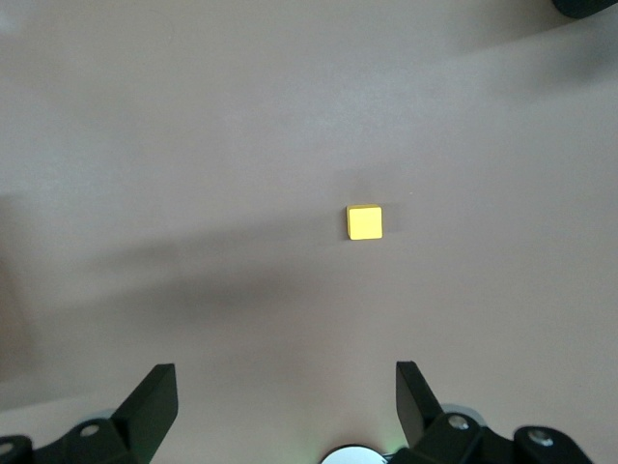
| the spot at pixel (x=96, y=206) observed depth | 63.4 cm |
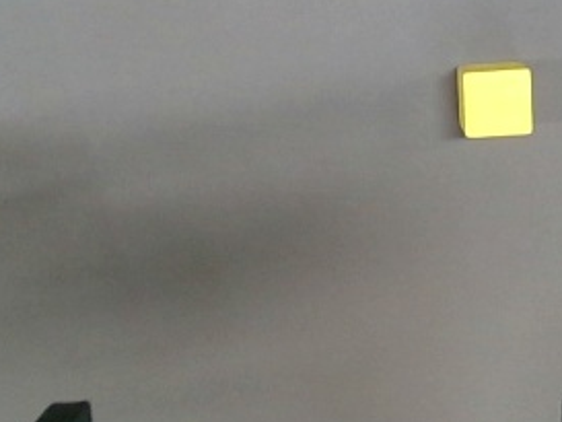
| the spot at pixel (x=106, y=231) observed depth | 68.9 cm |
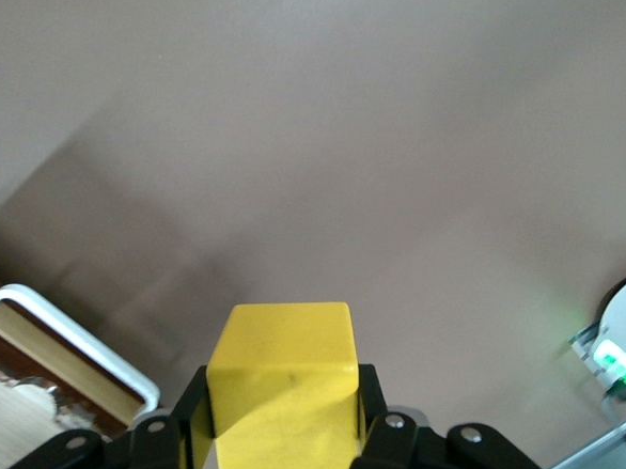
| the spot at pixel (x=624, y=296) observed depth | 52.9 cm |
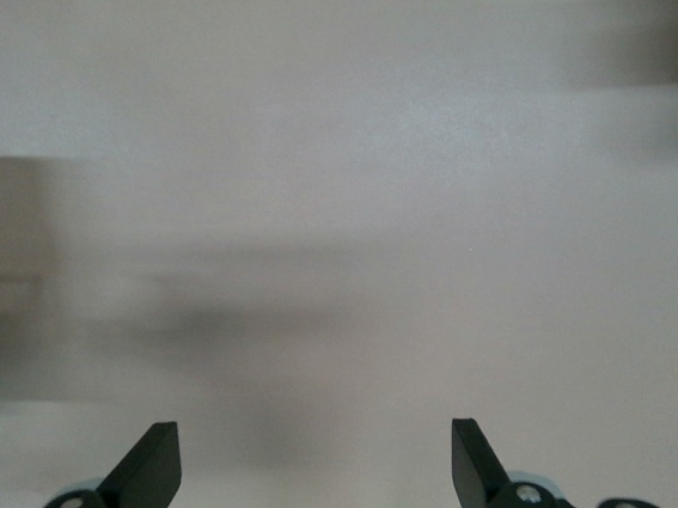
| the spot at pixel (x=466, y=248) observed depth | 60.3 cm |
